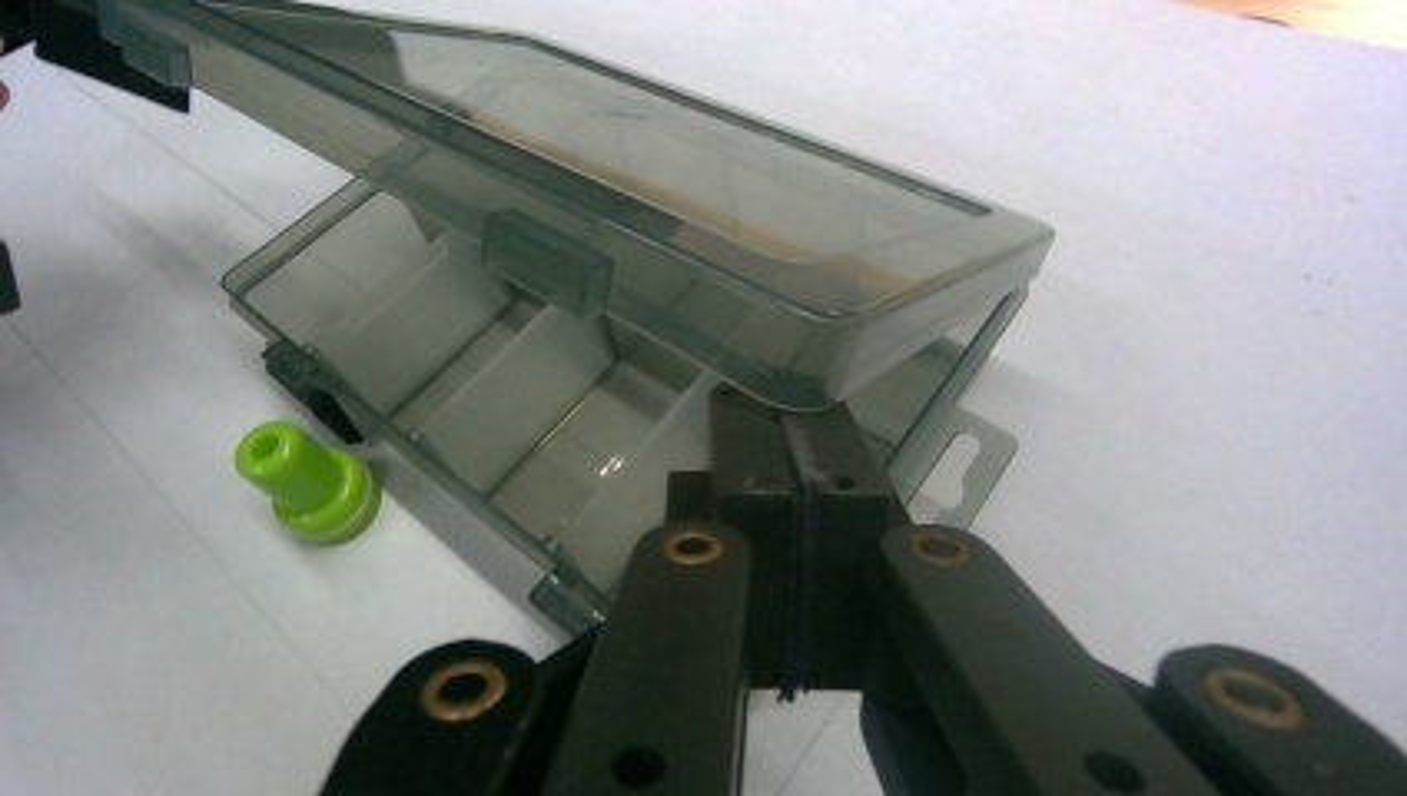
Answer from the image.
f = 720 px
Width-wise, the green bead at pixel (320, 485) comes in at 2 cm.
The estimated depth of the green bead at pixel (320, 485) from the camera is 20 cm.
